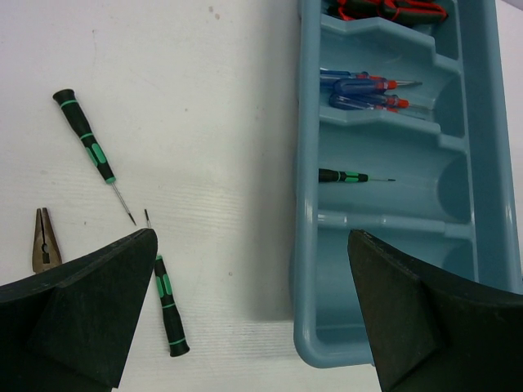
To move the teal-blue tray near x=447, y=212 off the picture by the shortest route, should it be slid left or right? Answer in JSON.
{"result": "right"}
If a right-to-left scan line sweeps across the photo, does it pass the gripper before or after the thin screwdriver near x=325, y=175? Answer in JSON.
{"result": "after"}
